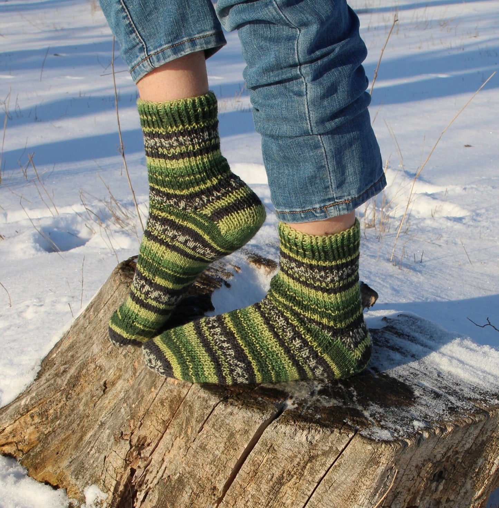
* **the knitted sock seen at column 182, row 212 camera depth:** 33.3 inches
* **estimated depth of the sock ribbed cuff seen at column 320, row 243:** 30.0 inches
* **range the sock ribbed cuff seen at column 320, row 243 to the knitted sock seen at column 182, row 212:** 6.5 inches
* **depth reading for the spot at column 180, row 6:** 30.0 inches
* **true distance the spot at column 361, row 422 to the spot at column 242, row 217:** 9.5 inches
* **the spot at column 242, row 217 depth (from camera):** 33.1 inches
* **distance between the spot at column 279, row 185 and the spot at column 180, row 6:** 7.6 inches
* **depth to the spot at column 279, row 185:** 29.8 inches
